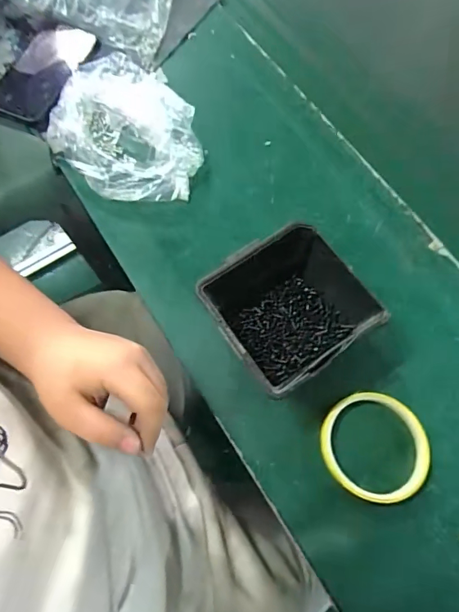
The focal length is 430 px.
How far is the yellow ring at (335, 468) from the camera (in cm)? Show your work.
Edges: (376, 392), (377, 504)
Actual size ≈ 9.6 cm
Size in pixels = √((377 - 376)² + (504 - 392)²) = 112 px
Distance = focal length × actual size / size in pixels = 430 × 9.6 / 112 = 36.9 cm
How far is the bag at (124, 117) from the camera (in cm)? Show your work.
Edges: (45, 139), (198, 139)
Actual size ≈ 16.9 cm
Size in pixels = 198 - 45 = 153 px
Distance = focal length × actual size / size in pixels = 430 × 16.9 / 153 = 47.5 cm
